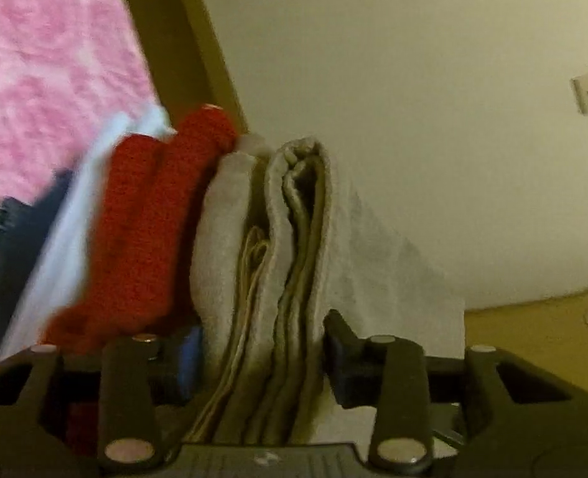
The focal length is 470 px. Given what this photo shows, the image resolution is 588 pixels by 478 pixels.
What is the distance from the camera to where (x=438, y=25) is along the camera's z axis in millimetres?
1009

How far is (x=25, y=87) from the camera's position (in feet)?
0.987

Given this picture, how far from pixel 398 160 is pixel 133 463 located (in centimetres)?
121.1

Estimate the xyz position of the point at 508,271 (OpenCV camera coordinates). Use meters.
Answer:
(0.588, 0.095, 1.176)

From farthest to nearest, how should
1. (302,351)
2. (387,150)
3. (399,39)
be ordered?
1. (387,150)
2. (399,39)
3. (302,351)

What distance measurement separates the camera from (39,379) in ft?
0.250

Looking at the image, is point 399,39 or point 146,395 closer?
point 146,395

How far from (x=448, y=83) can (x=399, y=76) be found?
0.127 meters

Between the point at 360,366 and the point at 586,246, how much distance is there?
1208 millimetres

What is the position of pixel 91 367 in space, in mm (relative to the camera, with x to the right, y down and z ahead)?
(-42, 28, 89)

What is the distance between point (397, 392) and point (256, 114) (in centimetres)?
133.7

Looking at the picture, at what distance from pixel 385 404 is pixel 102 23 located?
15.98 inches

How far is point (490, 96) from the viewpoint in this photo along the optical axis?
3.372ft

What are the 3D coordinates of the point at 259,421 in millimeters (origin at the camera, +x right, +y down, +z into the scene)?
(-9, 52, 125)

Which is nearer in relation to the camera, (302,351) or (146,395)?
(146,395)

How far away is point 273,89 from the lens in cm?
128.7

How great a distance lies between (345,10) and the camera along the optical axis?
1.099 meters

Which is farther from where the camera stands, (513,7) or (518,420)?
(513,7)

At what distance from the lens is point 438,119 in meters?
1.111

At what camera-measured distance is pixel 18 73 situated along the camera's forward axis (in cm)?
29.6

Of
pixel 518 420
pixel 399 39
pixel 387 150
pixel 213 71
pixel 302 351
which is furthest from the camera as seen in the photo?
pixel 213 71

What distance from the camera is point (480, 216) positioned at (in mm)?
1159

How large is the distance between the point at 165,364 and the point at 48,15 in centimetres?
35.4
